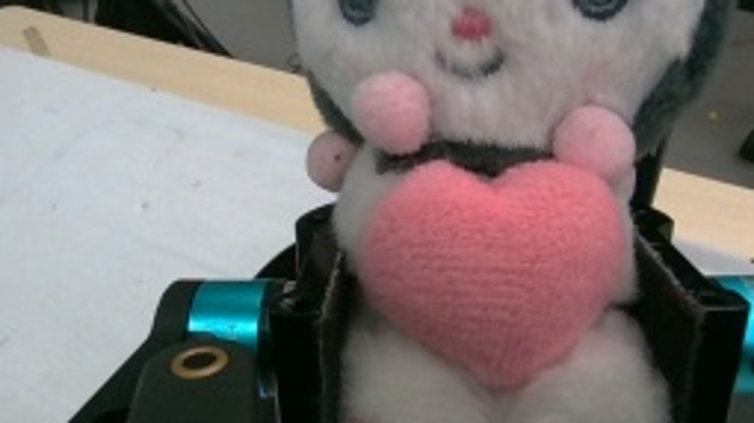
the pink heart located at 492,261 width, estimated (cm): 3
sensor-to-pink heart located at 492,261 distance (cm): 7
